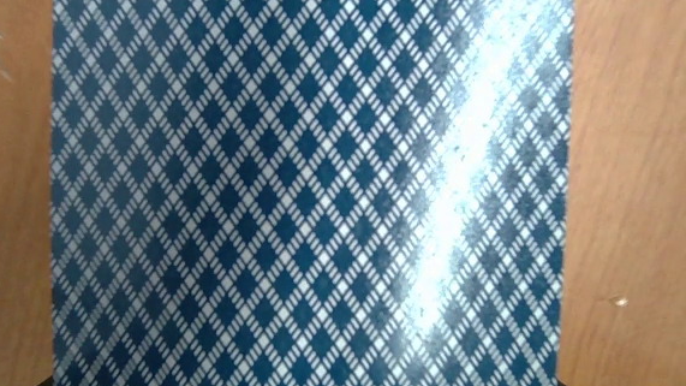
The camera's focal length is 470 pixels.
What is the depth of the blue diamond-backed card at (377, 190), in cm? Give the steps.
Real span ≈ 5.8 cm
Edges: (51, 185), (564, 193)
Span in pixels = √((564 - 51)² + (193 - 185)²) = 513 px
Depth = focal length × real span / span in pixels = 470 × 5.8 / 513 = 5.3 cm
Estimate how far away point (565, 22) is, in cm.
5.2
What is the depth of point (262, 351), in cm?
5.0
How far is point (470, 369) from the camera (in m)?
0.051
